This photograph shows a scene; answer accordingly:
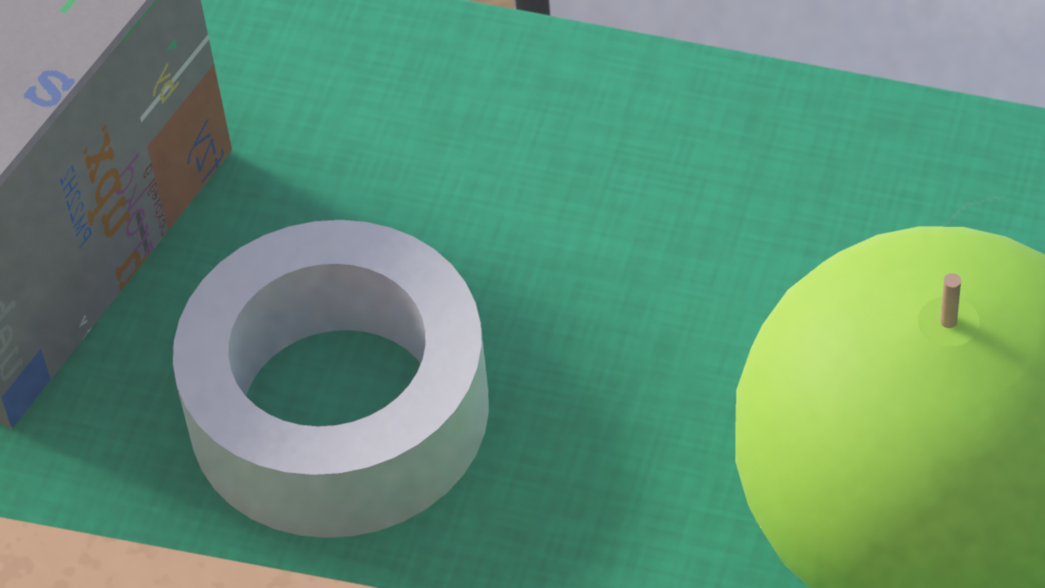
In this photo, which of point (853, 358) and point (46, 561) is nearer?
point (46, 561)

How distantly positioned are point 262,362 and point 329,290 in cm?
1.7

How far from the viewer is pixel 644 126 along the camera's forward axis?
55.5 cm

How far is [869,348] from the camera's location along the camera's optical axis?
0.46 metres

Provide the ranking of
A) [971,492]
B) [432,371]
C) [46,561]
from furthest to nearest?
[432,371]
[971,492]
[46,561]

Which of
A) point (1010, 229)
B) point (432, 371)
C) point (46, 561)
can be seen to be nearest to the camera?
point (46, 561)

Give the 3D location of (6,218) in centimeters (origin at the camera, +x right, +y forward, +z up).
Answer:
(-8.1, 49.5, 1.2)

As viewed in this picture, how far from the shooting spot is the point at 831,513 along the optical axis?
459 millimetres

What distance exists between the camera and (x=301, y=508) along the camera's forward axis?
503mm

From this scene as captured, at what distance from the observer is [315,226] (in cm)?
52.3

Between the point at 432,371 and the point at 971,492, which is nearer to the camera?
the point at 971,492

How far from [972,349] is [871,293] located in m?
0.02

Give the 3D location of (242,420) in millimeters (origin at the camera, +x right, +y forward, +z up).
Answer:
(-44, 501, -20)

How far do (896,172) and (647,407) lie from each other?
2.55 inches

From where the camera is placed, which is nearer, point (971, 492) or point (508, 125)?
point (971, 492)

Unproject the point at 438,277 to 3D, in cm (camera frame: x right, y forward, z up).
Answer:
(-1.4, 51.5, 0.3)

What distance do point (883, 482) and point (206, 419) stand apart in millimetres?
113

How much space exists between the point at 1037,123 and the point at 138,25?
15.8 centimetres

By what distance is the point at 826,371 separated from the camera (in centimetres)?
46.0

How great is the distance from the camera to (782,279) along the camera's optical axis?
1.753ft

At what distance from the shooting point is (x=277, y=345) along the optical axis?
530 millimetres

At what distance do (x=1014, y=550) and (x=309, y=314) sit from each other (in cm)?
13.3

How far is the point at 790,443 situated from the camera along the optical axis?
1.516ft
